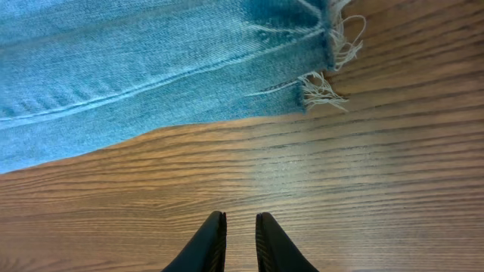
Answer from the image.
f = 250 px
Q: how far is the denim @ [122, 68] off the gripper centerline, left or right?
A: 8.2 centimeters to the left.
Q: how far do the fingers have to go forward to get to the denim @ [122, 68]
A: 10.1 centimeters.
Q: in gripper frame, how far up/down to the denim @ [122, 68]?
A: 4.3 centimeters up.
